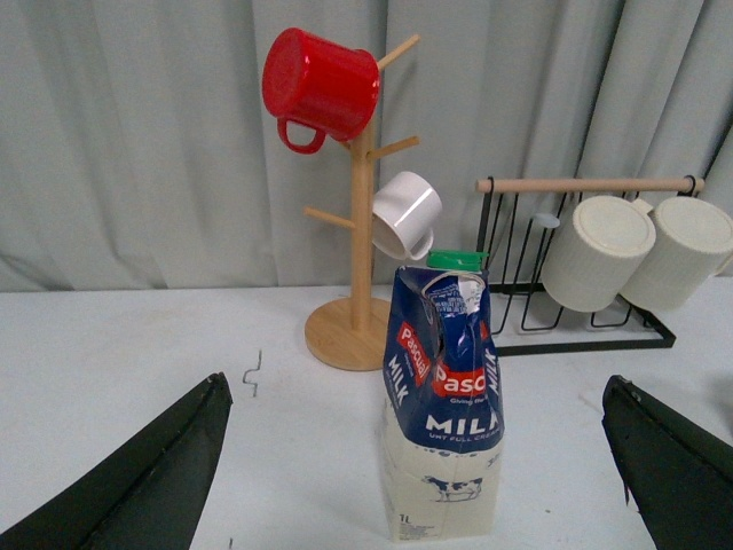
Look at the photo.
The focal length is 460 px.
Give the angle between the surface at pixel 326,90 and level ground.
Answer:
Around 80°
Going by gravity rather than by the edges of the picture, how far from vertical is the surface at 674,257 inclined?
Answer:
Around 15°
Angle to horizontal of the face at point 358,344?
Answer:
Around 5°
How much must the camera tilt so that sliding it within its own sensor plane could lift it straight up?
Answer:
Around 30°
